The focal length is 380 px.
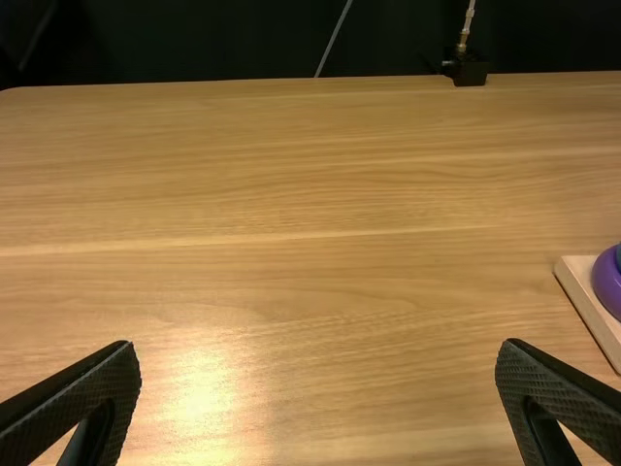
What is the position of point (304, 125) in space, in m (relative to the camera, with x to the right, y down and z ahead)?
(-0.012, -0.128, 0.459)

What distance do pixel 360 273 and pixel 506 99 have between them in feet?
1.29

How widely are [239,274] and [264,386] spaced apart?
9.1cm

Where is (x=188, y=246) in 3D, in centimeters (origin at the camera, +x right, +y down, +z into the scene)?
(-10.0, 1.2, 30.5)

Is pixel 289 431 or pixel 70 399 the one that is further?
pixel 289 431

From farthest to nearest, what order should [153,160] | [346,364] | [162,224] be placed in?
[153,160], [162,224], [346,364]

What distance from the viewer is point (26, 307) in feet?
0.85

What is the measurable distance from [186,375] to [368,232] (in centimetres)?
17.4

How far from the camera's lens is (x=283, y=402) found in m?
0.21

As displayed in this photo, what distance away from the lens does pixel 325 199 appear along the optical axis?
35.0cm

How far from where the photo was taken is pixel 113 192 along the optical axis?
0.36 m

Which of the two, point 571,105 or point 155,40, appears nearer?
point 571,105

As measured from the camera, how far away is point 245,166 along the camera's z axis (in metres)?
0.39

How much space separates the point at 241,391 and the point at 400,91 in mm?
461

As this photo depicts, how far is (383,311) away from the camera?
10.15 inches

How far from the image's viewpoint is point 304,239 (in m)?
0.31

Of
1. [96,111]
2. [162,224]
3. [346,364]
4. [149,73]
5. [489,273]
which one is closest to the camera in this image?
[346,364]

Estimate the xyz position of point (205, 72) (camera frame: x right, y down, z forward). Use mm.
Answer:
(-168, -247, 586)

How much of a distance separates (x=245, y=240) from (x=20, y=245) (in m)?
0.18

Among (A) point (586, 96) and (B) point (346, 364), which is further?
(A) point (586, 96)

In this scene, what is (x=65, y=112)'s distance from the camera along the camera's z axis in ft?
1.60

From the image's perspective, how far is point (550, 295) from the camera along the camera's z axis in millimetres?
267

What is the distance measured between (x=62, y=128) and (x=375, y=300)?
43.1 cm
